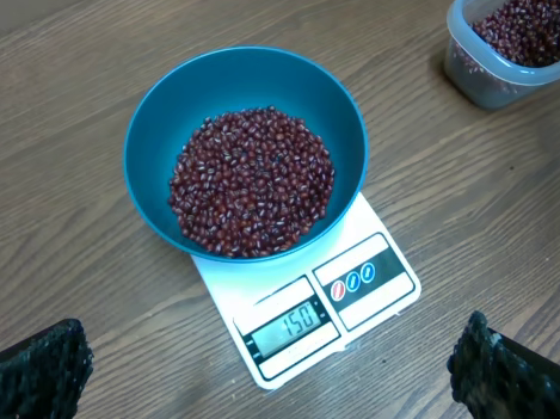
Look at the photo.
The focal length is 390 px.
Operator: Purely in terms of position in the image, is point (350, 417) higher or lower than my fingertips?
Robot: Lower
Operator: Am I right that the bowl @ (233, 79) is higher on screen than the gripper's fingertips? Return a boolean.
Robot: True
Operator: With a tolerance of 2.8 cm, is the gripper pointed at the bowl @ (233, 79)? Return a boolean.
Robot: False
